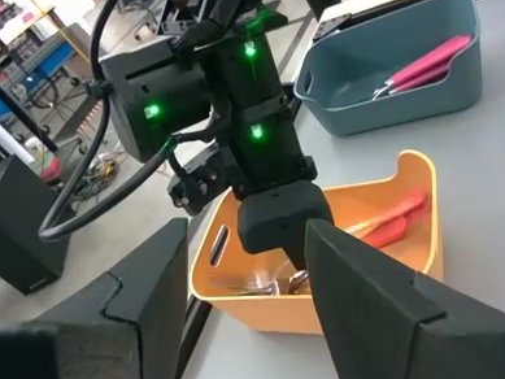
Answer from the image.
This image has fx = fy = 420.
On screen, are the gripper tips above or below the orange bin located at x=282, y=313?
Above.

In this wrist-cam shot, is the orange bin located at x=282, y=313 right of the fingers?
Yes.

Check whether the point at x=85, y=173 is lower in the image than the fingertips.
No.

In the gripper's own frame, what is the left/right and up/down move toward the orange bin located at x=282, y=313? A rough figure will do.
Right: 4 cm, down: 16 cm.

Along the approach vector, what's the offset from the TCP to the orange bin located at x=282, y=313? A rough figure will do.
Approx. 17 cm.

